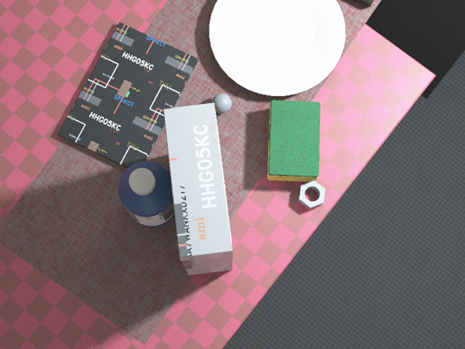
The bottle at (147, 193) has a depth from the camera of 37.5 inches.
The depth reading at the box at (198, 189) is 34.8 inches.
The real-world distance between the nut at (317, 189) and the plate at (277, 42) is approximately 8.5 inches.
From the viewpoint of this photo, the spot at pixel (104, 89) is 43.7 inches away.
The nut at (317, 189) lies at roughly 42.4 inches from the camera.
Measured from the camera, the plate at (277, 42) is 44.6 inches away.
